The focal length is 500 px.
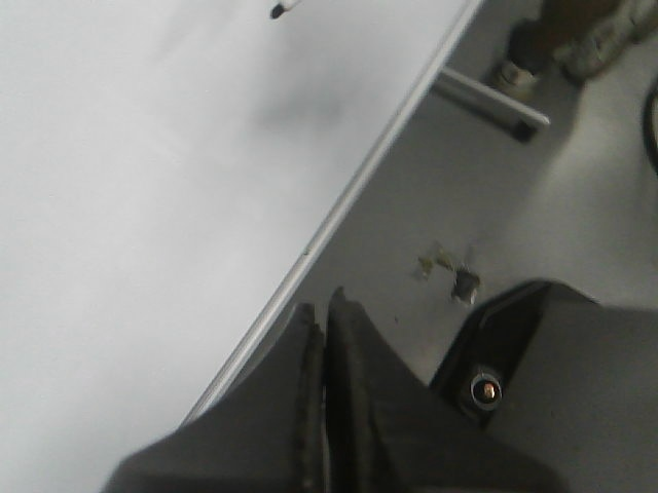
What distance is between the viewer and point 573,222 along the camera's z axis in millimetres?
1156

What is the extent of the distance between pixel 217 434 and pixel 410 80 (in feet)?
1.442

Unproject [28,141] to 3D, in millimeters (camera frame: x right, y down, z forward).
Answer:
(-156, -43, 263)

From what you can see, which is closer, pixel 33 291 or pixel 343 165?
pixel 33 291

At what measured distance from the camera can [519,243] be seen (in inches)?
44.69

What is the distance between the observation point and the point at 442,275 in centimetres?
110.7

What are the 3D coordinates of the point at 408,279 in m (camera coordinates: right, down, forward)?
(0.173, 0.123, 1.106)

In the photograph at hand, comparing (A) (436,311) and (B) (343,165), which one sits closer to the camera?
(B) (343,165)

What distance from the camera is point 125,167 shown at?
0.302 metres

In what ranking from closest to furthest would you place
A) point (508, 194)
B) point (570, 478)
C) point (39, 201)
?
point (39, 201) → point (570, 478) → point (508, 194)

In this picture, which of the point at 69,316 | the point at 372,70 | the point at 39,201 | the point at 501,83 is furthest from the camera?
the point at 501,83

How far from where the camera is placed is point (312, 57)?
376mm

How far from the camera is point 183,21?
30.4 centimetres

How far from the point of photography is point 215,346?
1.259 ft

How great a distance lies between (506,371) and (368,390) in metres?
0.884

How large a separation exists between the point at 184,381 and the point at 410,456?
0.342 m

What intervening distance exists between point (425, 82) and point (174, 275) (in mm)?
289

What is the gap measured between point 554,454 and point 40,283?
611 millimetres

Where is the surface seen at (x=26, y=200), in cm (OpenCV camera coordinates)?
(-16.0, -1.2, 26.8)

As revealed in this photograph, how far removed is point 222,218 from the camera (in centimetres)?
35.8

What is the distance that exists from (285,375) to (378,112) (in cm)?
38.2

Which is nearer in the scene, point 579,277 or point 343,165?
point 343,165

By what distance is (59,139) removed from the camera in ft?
0.895
